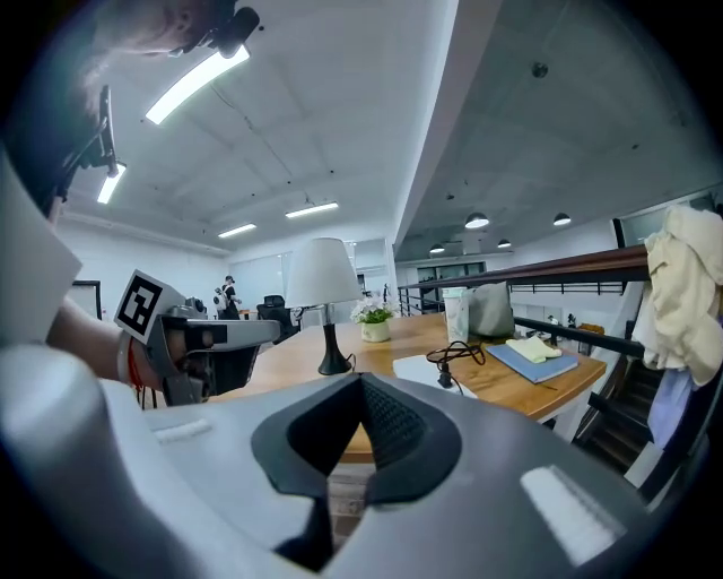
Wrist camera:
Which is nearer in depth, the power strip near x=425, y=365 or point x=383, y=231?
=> power strip near x=425, y=365
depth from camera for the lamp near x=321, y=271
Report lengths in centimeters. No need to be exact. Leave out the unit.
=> 39
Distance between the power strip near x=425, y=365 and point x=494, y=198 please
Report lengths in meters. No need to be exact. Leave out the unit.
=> 5.61
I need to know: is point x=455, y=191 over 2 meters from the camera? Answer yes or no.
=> Yes
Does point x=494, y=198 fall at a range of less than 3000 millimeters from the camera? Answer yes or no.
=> No
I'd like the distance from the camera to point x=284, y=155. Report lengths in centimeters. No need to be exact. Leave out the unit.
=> 263
